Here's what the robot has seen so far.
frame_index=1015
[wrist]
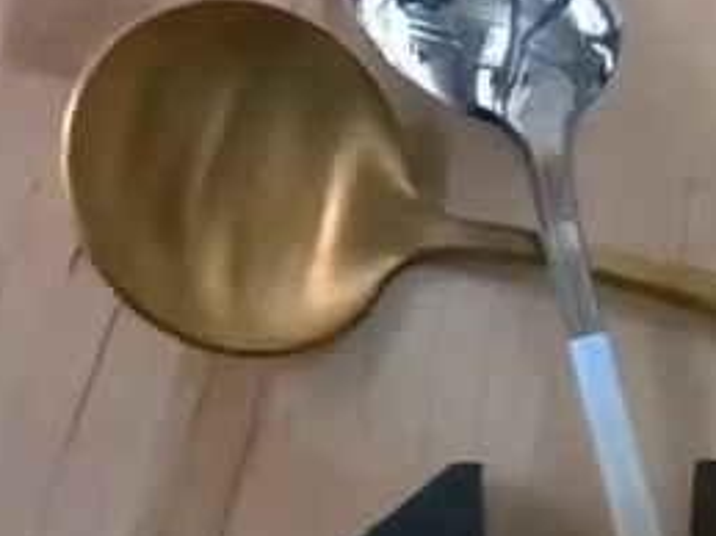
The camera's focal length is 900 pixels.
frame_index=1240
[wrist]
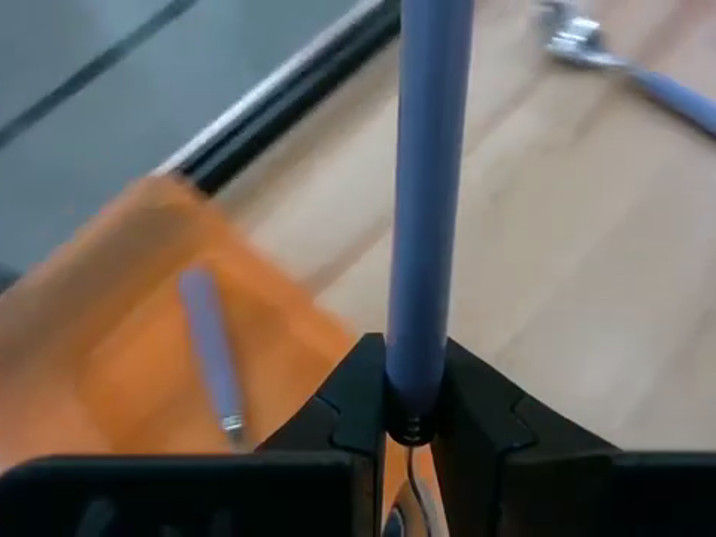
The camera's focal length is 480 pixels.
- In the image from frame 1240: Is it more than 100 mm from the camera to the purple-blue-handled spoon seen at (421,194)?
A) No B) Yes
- A
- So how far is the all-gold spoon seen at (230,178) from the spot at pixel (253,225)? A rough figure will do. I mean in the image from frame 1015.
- 6 mm
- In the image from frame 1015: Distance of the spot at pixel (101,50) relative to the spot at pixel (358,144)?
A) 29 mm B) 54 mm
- A
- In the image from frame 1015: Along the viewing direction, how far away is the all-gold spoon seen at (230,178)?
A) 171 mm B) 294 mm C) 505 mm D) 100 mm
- D
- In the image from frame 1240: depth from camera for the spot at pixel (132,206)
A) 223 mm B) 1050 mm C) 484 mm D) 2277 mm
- A
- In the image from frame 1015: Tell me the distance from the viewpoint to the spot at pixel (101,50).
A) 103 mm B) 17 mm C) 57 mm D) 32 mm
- A
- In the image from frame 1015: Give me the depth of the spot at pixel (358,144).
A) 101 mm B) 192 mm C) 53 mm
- A
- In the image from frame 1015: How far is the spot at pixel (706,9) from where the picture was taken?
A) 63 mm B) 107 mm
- B
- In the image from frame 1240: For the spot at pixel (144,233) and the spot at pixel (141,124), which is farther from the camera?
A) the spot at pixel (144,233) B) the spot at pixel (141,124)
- B
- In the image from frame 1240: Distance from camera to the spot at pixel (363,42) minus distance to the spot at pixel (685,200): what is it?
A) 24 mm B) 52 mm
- B
